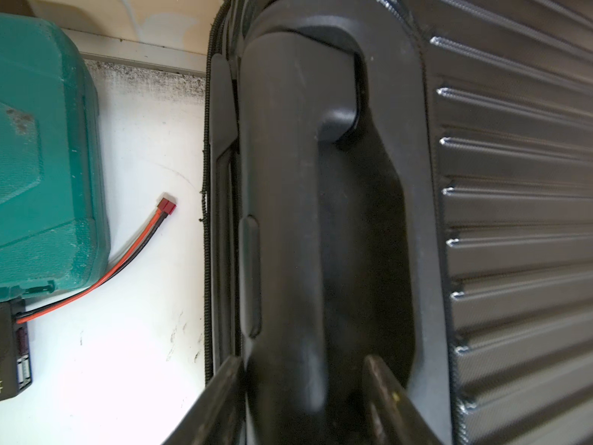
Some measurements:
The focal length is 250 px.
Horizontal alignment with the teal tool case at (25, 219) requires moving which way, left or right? Left, judging by the image.
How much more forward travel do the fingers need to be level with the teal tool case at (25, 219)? Around 0.094 m to go.
